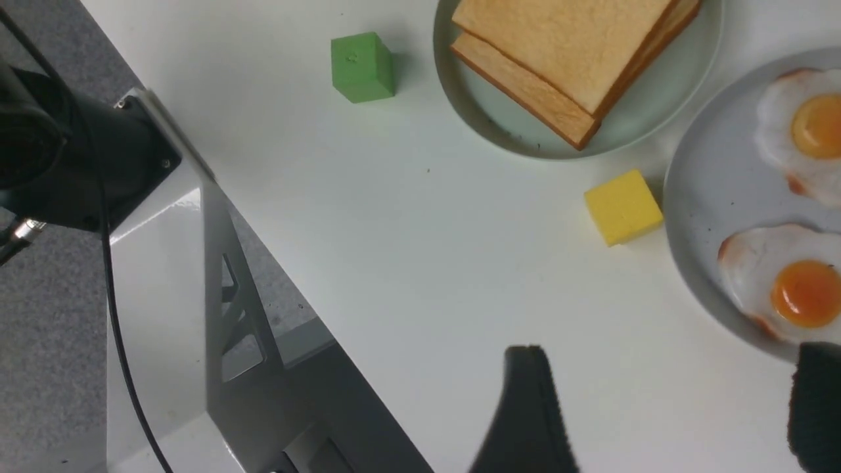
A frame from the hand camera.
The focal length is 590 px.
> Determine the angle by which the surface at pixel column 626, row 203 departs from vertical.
about 90 degrees
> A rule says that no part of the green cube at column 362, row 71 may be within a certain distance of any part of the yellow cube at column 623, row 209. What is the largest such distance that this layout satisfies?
about 162 millimeters
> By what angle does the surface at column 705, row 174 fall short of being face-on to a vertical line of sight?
about 8 degrees
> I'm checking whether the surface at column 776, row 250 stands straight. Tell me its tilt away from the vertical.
about 88 degrees
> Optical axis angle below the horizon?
about 70 degrees
